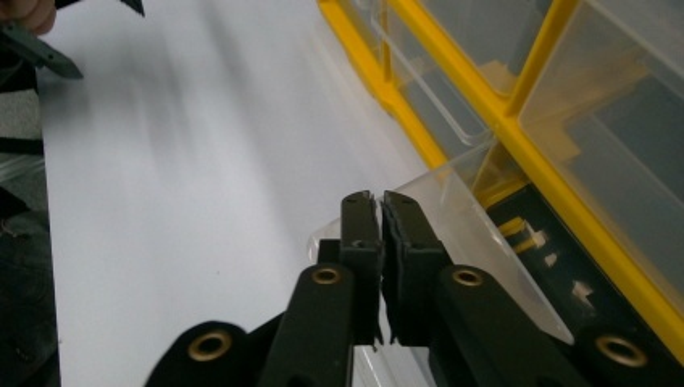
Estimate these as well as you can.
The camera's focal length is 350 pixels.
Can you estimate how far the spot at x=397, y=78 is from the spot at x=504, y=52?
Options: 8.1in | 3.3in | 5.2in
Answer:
5.2in
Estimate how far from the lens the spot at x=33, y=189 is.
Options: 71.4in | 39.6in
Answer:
39.6in
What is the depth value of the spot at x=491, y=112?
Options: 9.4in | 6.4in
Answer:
6.4in
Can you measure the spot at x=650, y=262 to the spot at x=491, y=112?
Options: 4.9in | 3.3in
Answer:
3.3in
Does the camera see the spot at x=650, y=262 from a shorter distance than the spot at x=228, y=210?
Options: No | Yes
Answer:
Yes
